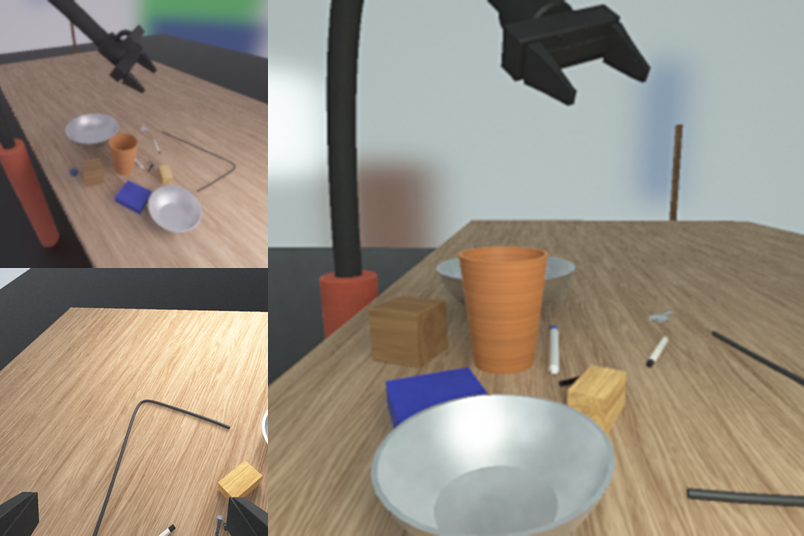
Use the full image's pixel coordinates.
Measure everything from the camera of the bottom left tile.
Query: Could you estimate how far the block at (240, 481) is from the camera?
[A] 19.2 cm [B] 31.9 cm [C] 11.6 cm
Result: [B]
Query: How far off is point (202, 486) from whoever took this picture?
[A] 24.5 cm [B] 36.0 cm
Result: [B]
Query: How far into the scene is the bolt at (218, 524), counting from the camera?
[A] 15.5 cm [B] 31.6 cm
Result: [B]
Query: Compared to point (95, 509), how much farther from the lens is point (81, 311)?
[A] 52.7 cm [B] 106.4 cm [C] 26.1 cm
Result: [A]
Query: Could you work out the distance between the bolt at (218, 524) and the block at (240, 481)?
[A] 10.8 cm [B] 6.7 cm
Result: [B]
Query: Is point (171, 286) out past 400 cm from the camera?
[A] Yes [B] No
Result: [B]
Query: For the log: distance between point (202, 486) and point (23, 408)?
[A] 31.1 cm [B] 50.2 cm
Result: [B]
